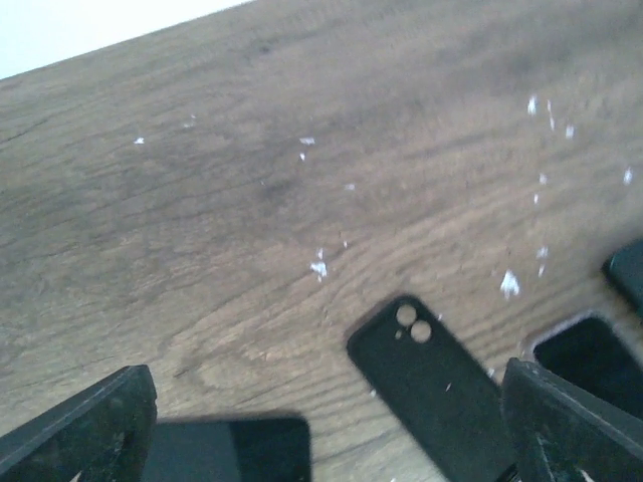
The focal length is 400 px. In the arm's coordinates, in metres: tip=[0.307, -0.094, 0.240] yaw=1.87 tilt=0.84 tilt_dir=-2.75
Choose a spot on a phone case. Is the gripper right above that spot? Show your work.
Phone case: at (432, 384)
Spot straight below the gripper: (358, 404)
Gap right in the picture ≈ 0.058 m
Gap up in the picture ≈ 0.015 m
Picture right, in the arm's axes = (cos(yaw), sin(yaw)) = (cos(1.87), sin(1.87)) = (-0.295, 0.956)
Picture up, in the arm's axes = (-sin(yaw), cos(yaw)) = (-0.956, -0.295)
Move = gap right × picture right + gap up × picture up = 0.058 × (-0.295, 0.956) + 0.015 × (-0.956, -0.295) = (-0.031, 0.051) m
Target = tip + move = (0.307, -0.094) + (-0.031, 0.051) = (0.276, -0.043) m
Distance to move = √((-0.031)² + 0.051²) = 0.060 m
Lined up (within 0.02 m)? 0.060 ≥ 0.02, so no
